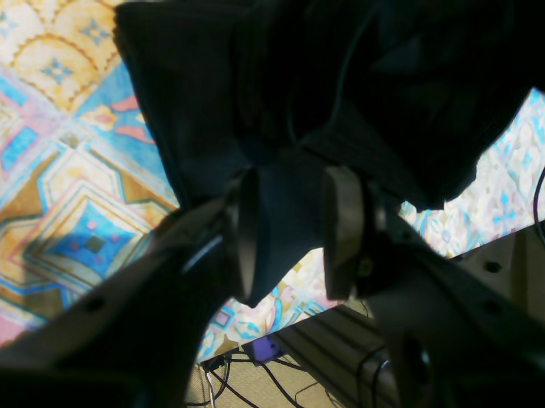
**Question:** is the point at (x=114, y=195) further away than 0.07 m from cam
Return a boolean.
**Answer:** True

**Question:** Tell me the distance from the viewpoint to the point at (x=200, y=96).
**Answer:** 0.174 m

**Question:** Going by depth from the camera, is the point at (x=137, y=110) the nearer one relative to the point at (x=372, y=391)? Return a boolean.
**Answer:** True

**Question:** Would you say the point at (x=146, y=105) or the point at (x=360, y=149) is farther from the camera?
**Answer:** The point at (x=360, y=149)

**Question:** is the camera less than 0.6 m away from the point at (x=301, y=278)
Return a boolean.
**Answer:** True

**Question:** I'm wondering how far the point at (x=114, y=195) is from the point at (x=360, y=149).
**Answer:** 0.161 m

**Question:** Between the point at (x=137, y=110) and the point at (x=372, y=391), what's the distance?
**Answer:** 0.266 m

